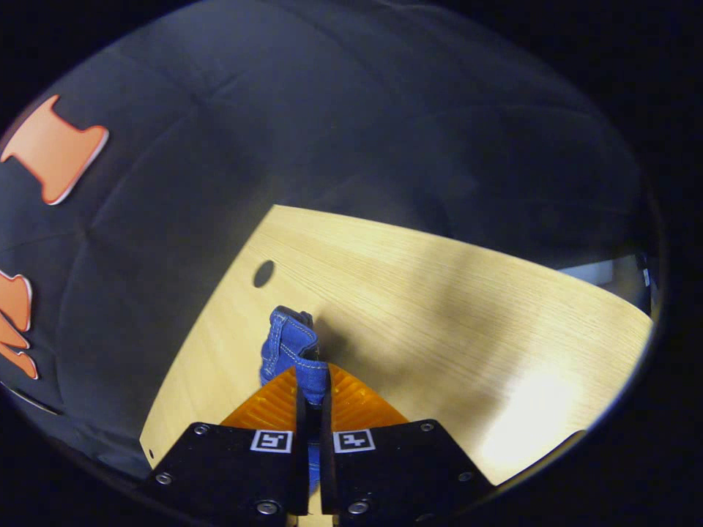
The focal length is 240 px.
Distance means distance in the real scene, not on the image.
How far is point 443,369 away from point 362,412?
0.330ft

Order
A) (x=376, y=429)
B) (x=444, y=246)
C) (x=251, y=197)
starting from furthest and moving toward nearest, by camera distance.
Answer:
(x=251, y=197) > (x=444, y=246) > (x=376, y=429)

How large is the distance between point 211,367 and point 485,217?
73.3 cm

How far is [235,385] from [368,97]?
621 millimetres

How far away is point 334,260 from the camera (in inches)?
11.55

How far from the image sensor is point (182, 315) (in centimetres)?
39.9

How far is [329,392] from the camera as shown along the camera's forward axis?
0.10 meters

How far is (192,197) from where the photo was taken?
13.41 inches

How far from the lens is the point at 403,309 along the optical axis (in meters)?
0.21

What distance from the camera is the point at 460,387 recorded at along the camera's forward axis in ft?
0.46

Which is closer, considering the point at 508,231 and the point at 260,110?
the point at 260,110

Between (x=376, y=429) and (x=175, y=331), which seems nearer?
(x=376, y=429)

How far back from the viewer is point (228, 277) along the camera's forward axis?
0.43 meters

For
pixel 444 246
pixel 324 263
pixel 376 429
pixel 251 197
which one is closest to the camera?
pixel 376 429

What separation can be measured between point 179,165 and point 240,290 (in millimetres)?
286

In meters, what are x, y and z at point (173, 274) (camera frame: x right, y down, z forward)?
(-0.342, 0.022, 0.362)

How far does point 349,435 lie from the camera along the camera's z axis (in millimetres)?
62

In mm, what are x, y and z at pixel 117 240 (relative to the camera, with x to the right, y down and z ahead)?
(-394, -51, 250)

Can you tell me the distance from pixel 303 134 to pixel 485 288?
16.93 inches

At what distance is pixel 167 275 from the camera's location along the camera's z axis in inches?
13.83

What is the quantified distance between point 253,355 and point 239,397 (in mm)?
77

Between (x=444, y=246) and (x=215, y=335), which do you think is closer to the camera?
(x=444, y=246)

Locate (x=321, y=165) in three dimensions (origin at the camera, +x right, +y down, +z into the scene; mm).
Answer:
(-54, -232, 448)
